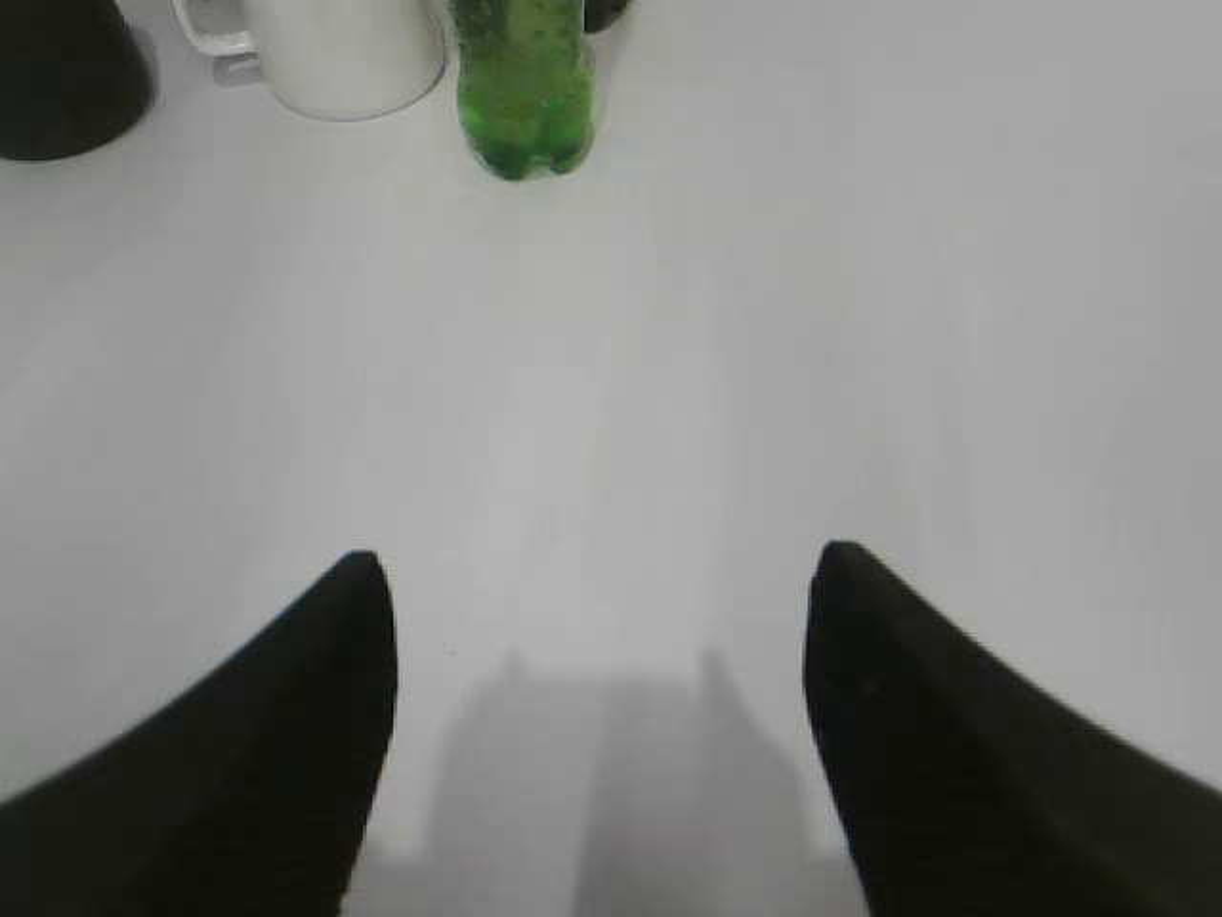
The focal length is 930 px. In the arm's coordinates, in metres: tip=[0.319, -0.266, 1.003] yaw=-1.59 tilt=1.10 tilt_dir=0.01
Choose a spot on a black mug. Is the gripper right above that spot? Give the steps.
Black mug: at (73, 71)
Spot straight below the gripper: (626, 892)
Error right in the picture ≈ -0.219 m
Error up in the picture ≈ 0.303 m
Picture right, in the arm's axes = (cos(yaw), sin(yaw)) = (cos(-1.59), sin(-1.59)) = (-0.019, -1.000)
Picture up, in the arm's axes = (-sin(yaw), cos(yaw)) = (1.000, -0.019)
Move = error right × picture right + error up × picture up = -0.219 × (-0.019, -1.000) + 0.303 × (1.000, -0.019) = (0.307, 0.213) m
Goal = tip + move = (0.319, -0.266) + (0.307, 0.213) = (0.626, -0.053) m
Length of the move = √(0.307² + 0.213²) = 0.374 m
Lined up (within 0.02 m)? 0.374 ≥ 0.02, so no
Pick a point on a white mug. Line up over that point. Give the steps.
White mug: at (340, 58)
Spot straight below the gripper: (626, 892)
Error right in the picture ≈ -0.114 m
Error up in the picture ≈ 0.323 m
Picture right, in the arm's axes = (cos(yaw), sin(yaw)) = (cos(-1.59), sin(-1.59)) = (-0.019, -1.000)
Picture up, in the arm's axes = (-sin(yaw), cos(yaw)) = (1.000, -0.019)
Move = error right × picture right + error up × picture up = -0.114 × (-0.019, -1.000) + 0.323 × (1.000, -0.019) = (0.325, 0.108) m
Goal = tip + move = (0.319, -0.266) + (0.325, 0.108) = (0.644, -0.158) m
Length of the move = √(0.325² + 0.108²) = 0.342 m
Lined up before the move (within 0.02 m)? 0.342 ≥ 0.02, so no
